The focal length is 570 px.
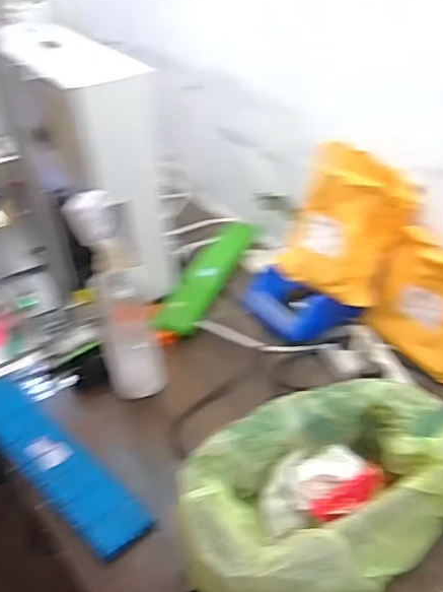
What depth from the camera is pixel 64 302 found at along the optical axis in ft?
2.91

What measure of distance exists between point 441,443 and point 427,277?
293 mm

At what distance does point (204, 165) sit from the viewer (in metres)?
1.18

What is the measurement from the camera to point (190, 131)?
1.18 m

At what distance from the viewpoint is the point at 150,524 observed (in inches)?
23.83

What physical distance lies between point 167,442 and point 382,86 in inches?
25.53

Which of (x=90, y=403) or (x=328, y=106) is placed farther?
(x=328, y=106)

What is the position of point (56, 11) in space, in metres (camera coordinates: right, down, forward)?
(-0.378, -0.637, 1.503)

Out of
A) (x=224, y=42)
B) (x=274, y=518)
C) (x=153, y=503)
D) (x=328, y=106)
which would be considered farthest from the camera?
(x=224, y=42)

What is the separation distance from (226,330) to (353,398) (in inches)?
11.98

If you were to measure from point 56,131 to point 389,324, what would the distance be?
525 mm

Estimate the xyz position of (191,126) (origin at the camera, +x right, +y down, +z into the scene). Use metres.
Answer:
(-0.054, -0.307, 1.165)

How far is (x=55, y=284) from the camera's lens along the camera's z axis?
0.90 m

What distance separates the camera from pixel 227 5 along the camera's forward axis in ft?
3.64

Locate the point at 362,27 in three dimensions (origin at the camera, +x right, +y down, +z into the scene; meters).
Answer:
(0.217, -0.393, 0.939)

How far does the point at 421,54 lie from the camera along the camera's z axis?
0.90 m

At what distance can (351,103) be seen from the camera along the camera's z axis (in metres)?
1.00

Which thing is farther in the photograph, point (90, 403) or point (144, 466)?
point (90, 403)

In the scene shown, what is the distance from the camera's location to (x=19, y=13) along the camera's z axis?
0.97 metres

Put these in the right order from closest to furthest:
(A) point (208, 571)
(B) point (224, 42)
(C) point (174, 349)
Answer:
(A) point (208, 571) < (C) point (174, 349) < (B) point (224, 42)

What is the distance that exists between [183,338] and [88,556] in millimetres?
356

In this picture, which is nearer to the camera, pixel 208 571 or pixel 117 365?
pixel 208 571

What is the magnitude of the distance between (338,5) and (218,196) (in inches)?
14.63
